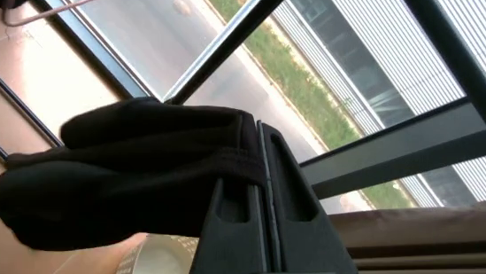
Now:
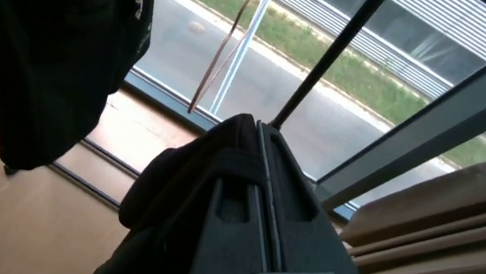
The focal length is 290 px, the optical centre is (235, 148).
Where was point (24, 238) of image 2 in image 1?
out of view
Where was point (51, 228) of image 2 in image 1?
out of view
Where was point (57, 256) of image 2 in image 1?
out of view
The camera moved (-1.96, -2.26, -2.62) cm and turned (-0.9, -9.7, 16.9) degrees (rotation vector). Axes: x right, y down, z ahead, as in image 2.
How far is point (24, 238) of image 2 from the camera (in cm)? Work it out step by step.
Same point in image 1: out of view, so can't triangulate
Estimated depth ≈ 97.1 cm
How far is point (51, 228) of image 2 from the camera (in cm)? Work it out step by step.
Same point in image 1: out of view, so can't triangulate
Estimated depth ≈ 101.5 cm
